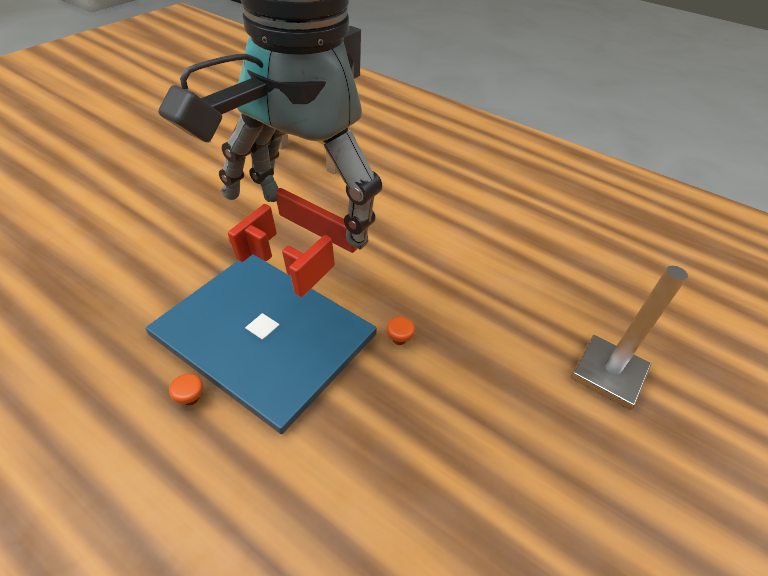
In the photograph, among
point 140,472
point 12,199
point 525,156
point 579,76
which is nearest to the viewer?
point 140,472

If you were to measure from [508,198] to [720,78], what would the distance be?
9.736 ft

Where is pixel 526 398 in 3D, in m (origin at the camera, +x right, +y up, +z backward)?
(0.133, -0.103, -0.467)

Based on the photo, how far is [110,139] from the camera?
0.734 metres

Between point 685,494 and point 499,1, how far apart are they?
390.6 centimetres

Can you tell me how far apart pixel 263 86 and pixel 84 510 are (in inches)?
13.35

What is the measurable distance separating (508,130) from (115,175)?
591mm

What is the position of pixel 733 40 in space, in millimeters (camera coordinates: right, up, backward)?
(2289, 1621, -3272)

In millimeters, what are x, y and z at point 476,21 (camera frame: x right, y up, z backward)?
(605, 1744, -3269)

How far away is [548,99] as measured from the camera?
2.543 metres

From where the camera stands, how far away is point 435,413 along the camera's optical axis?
452 mm

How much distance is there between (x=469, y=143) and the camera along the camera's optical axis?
77.8 centimetres

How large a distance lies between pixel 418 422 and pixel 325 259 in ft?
0.582

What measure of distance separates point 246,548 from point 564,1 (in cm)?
424.4

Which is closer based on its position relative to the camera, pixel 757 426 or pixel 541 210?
pixel 757 426

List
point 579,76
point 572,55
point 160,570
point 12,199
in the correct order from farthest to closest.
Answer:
1. point 572,55
2. point 579,76
3. point 12,199
4. point 160,570

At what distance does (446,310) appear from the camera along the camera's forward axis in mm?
538

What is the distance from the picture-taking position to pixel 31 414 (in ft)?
1.414

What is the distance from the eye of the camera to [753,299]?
1.881ft

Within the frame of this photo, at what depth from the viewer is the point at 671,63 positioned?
295.1 cm

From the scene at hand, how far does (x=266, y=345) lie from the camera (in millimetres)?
479

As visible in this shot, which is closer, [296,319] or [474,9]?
[296,319]

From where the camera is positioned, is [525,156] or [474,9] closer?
[525,156]
